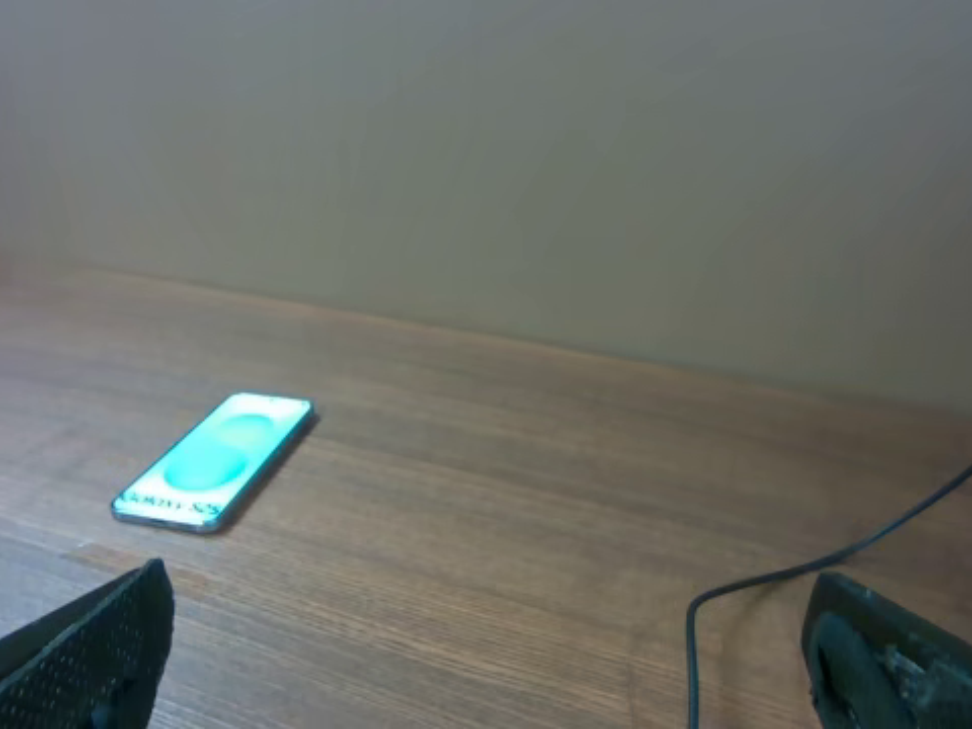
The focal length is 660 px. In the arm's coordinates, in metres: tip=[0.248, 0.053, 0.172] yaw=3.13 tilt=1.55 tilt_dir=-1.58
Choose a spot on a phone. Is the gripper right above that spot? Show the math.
Phone: pixel (187, 495)
Where the gripper would land: below the picture
Gap right in the picture: about -0.170 m
Gap up in the picture: about 0.244 m
Picture right, in the arm's axes = (cos(yaw), sin(yaw)) = (cos(3.13), sin(3.13)) = (-1.000, 0.012)
Picture up, in the arm's axes = (-sin(yaw), cos(yaw)) = (-0.012, -1.000)
Move = gap right * picture right + gap up * picture up = -0.170 * (-1.000, 0.012) + 0.244 * (-0.012, -1.000) = (0.167, -0.246) m
New position = tip + move = (0.248, 0.053) + (0.167, -0.246) = (0.415, -0.193) m
Length of the move = sqrt(0.167^2 + (-0.246)^2) = 0.297 m
Lined up (within 0.02 m)? 0.297 >= 0.02, so no
